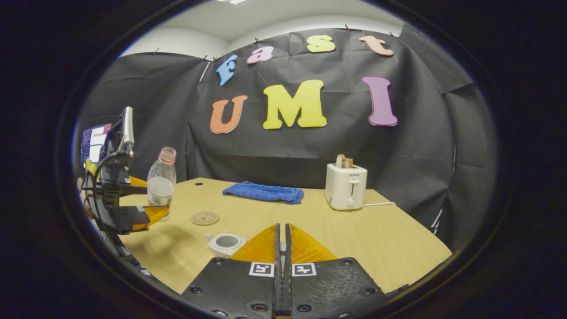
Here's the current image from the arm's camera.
dist the surface at (x=259, y=260) to the surface at (x=375, y=117), in mm? Digits only.
700

Distance from camera to the surface at (x=375, y=117): does it exceed 1000 mm? Reply YES or NO.
NO

Calculate the distance from the surface at (x=210, y=176) to the surface at (x=273, y=67). Measure in mm. Digits only.
965

What's the depth to the surface at (x=207, y=255), in mm? Digits only.
201

Camera distance of the surface at (x=266, y=204), in mm? Digits only.
535

How distant is the surface at (x=266, y=204) from the surface at (x=255, y=87), in mm? Digits only.
776

